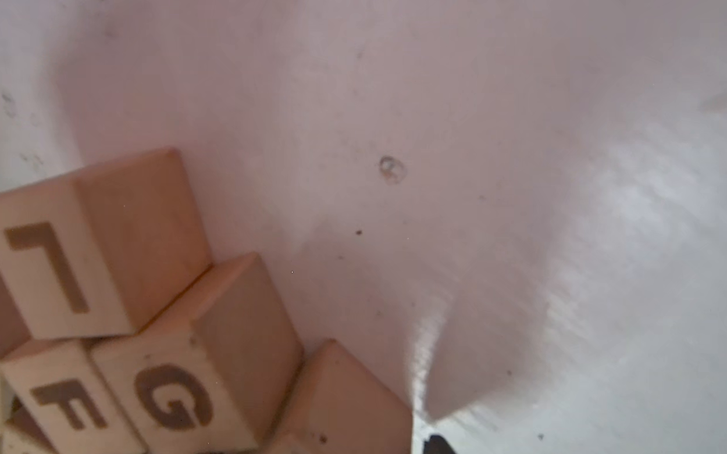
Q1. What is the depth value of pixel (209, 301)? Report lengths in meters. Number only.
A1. 0.077

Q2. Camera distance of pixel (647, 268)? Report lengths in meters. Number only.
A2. 0.082

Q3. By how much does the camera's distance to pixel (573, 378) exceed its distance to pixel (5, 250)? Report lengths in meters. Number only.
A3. 0.020

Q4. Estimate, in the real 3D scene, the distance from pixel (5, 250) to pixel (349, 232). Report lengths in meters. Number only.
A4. 0.071

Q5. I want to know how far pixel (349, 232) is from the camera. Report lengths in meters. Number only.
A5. 0.091

